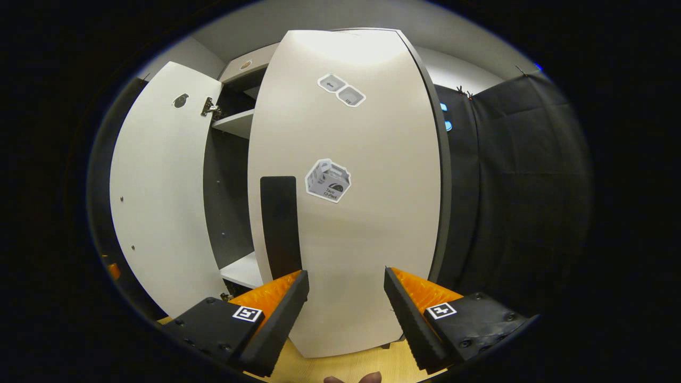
quick check: pixel (x=451, y=89) or pixel (x=346, y=175) closer to cam? -> pixel (x=346, y=175)
how far between pixel (x=451, y=89) and pixel (x=226, y=284) -> 1627 mm
Tell me the distance from the viewpoint to pixel (x=226, y=284). -> 319 mm
Find out if pixel (x=371, y=230) is farther than 470 mm from the camera -> no
Estimate depth: pixel (x=343, y=119). -> 206 mm
Judging from the image, how far is pixel (x=382, y=159) from pixel (x=371, y=230)? -> 104 mm
Could you work out the distance between pixel (x=346, y=175) and pixel (x=343, y=119)? -> 87 mm
what depth is pixel (x=306, y=176) at -> 211 mm
